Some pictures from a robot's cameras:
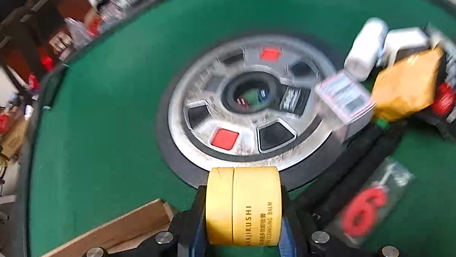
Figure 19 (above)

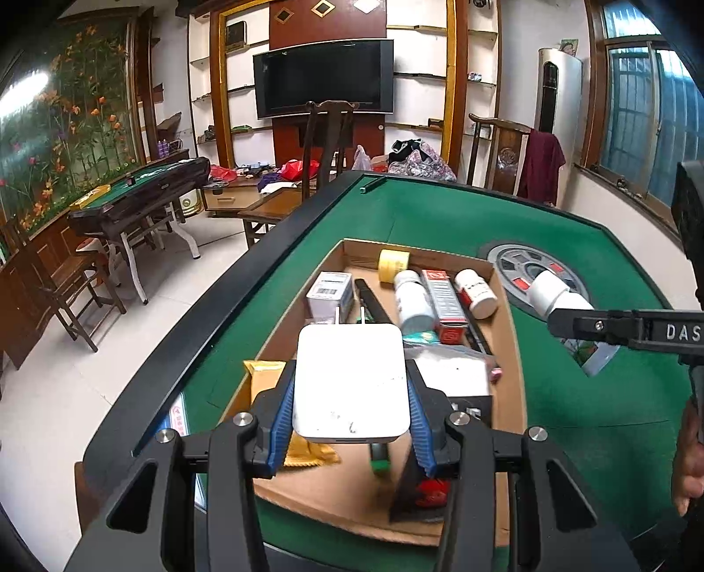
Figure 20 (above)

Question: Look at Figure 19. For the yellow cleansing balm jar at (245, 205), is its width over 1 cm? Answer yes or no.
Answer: Yes

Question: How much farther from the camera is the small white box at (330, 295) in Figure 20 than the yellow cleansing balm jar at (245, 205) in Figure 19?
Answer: 15.7 cm

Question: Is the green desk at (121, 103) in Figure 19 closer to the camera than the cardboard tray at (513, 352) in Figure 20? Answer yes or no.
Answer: No

